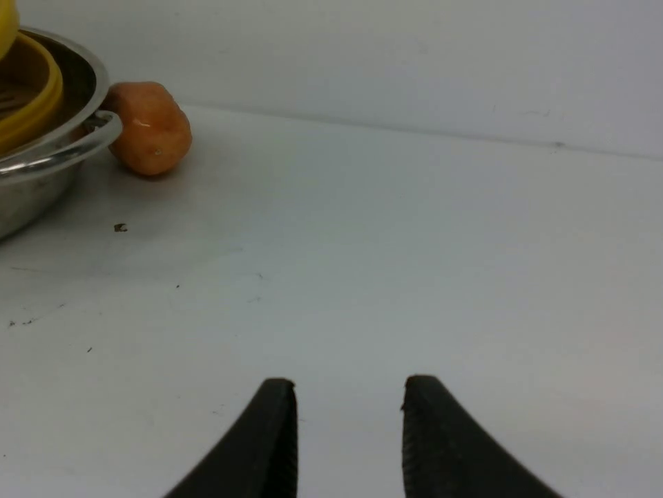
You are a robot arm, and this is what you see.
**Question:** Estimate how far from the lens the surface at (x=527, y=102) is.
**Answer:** 54.9 cm

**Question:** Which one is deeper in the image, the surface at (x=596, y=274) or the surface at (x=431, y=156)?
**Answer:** The surface at (x=431, y=156)

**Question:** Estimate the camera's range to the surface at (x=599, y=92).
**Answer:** 53.6 cm

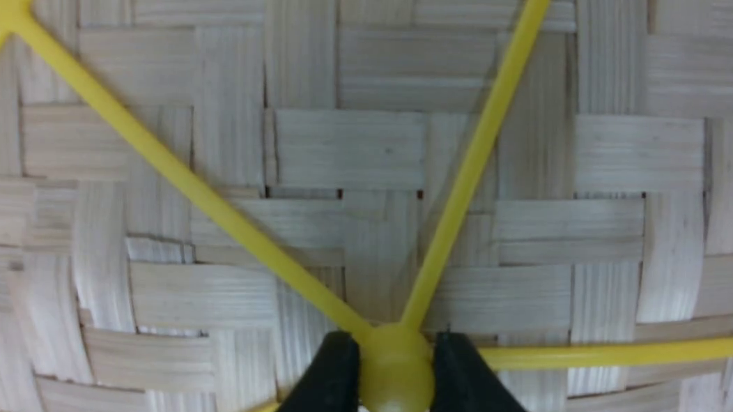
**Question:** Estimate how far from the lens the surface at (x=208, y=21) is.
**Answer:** 10.5 cm

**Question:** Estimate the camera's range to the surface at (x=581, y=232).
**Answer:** 11.1 cm

